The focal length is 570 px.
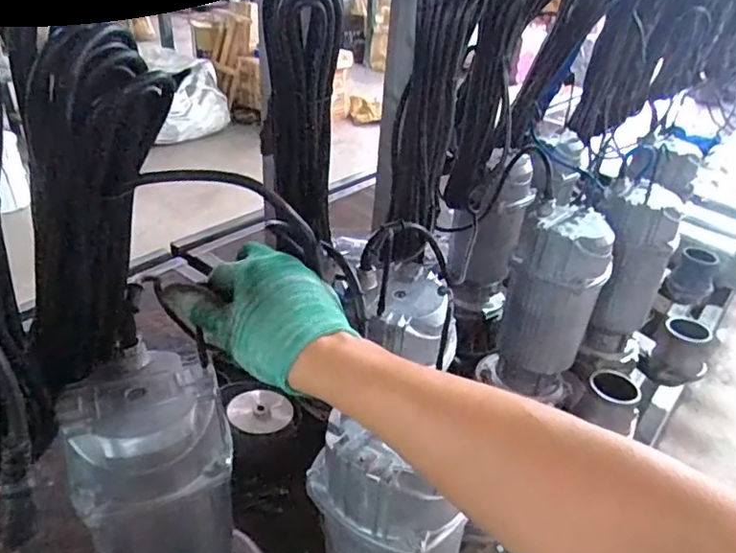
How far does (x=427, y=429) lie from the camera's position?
0.353m

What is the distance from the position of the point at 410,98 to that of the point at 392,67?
0.075 meters

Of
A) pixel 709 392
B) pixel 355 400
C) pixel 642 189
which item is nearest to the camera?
pixel 355 400

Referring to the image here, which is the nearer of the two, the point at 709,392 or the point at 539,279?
the point at 539,279

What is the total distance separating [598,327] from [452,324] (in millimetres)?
455

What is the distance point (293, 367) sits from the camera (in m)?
0.397

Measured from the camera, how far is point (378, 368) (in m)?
0.379

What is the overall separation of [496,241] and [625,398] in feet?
1.171

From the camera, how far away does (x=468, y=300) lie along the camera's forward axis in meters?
1.093

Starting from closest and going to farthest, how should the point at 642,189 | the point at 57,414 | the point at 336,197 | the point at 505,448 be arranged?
the point at 505,448 → the point at 57,414 → the point at 642,189 → the point at 336,197

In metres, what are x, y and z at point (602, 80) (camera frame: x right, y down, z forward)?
(0.502, -0.421, 1.208)

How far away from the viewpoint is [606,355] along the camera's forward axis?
999mm

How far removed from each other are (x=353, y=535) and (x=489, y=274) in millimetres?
714

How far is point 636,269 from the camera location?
3.014 ft

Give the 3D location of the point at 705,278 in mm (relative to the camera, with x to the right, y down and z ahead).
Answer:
(753, 4, 1256)

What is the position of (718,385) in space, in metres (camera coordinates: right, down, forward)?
(1.498, 0.467, 2.410)

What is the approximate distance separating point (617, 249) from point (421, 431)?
27.75 inches

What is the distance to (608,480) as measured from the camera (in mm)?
304

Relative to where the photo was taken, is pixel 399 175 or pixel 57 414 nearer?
pixel 57 414

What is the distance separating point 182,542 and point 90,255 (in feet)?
0.896

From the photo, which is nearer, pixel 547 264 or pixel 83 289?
pixel 83 289

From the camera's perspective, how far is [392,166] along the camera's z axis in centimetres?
72.7

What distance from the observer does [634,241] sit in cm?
90.1
